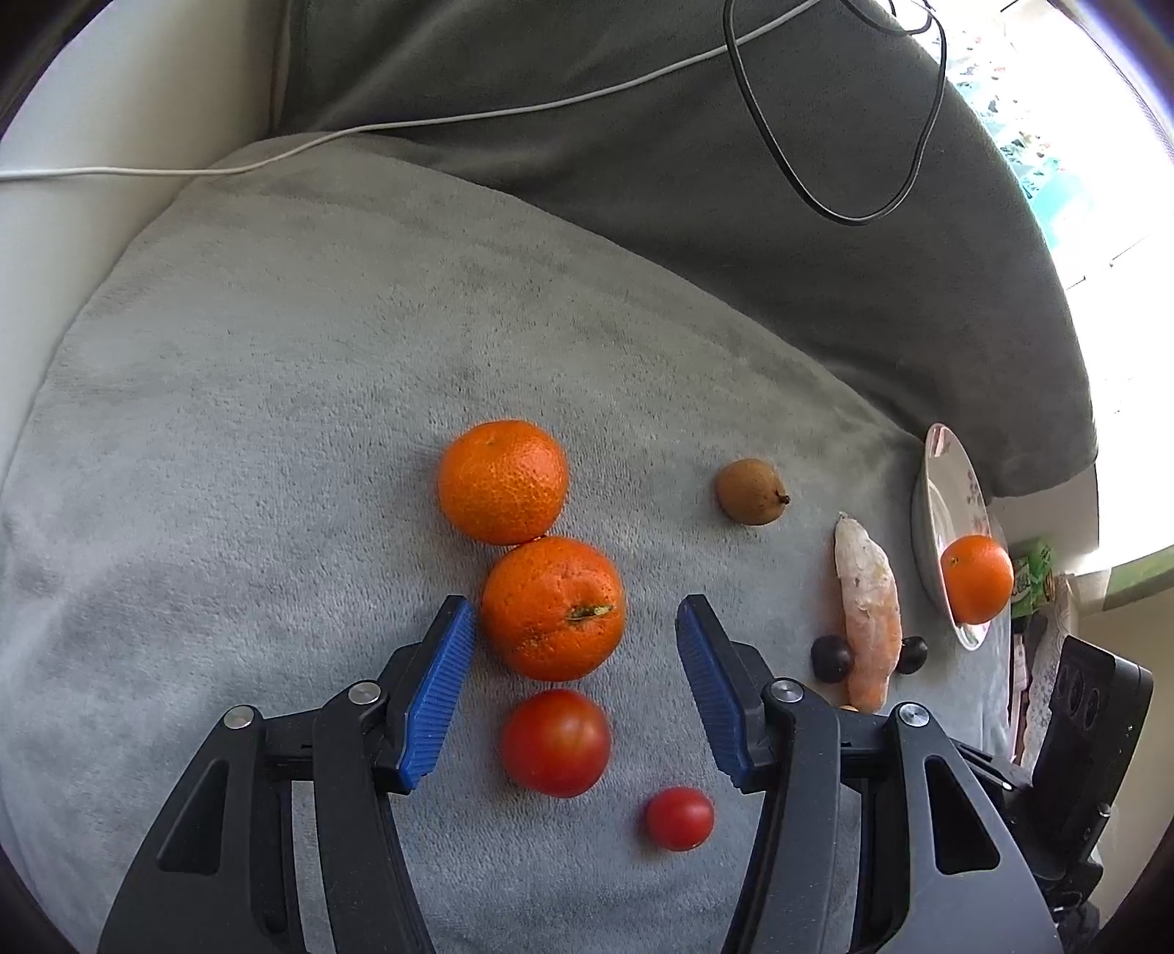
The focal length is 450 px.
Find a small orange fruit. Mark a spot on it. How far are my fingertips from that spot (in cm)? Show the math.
Where the fingertips would meet: at (578, 604), depth ≈ 13.1 cm
Small orange fruit: at (503, 478), depth ≈ 11.6 cm
Forward = object depth - fingertip depth = 11.6 - 13.1 = -1.5 cm
Right of the fingertips ≈ -1.9 cm
Down from the fingertips ≈ -3.7 cm
Total distance = √(forward² + right² + down²) = √((-1.5)² + (-1.9)² + (-3.7)²) = 4.4 cm
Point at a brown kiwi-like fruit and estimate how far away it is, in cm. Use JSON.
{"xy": [752, 494], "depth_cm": 16.7}
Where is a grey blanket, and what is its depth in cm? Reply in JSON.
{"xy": [221, 528], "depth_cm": 10.0}
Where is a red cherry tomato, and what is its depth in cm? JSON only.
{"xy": [556, 740], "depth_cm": 10.7}
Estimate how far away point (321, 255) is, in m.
0.135
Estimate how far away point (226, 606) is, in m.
0.096
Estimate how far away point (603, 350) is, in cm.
18.0
